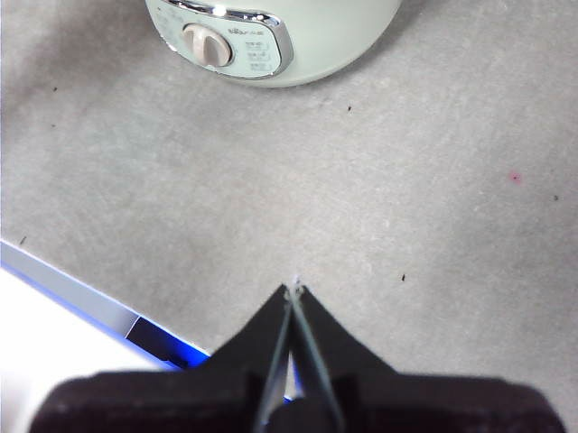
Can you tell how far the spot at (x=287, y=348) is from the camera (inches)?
4.3
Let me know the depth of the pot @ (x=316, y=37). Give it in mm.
319
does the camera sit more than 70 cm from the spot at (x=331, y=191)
No
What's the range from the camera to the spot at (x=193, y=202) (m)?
0.377
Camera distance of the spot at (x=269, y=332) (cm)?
9.5
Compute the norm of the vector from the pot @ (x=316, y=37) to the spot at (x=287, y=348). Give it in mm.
274
